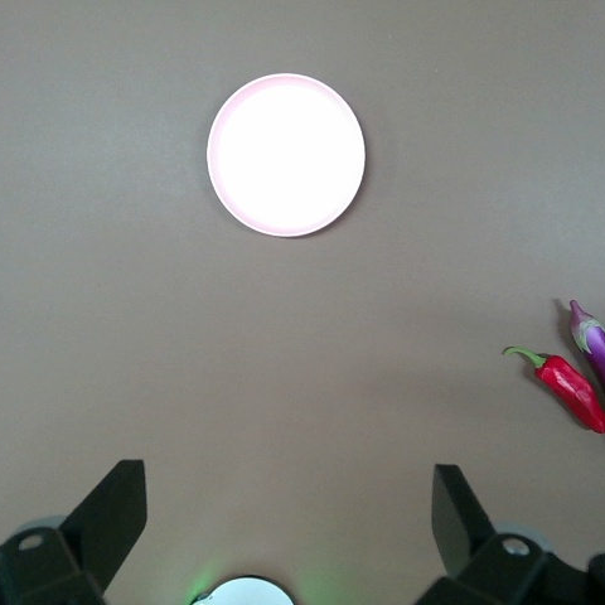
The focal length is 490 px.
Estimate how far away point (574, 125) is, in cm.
62.3
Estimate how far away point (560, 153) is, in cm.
62.9
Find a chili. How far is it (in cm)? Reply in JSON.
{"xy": [566, 383], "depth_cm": 63.8}
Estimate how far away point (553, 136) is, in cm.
62.6
